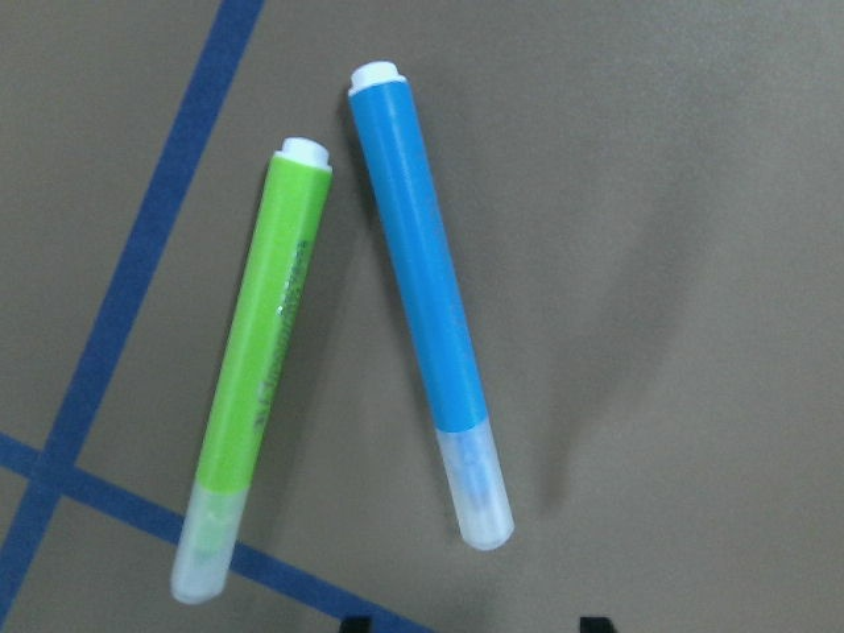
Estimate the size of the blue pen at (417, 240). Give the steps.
Actual size ≈ 13.6 cm
Endpoints: (371, 62), (496, 546)
Apparent size = sqrt((496 - 371)^2 + (546 - 62)^2) = 500 px
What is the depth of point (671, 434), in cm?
18.2
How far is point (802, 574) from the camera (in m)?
0.190
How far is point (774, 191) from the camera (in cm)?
17.0
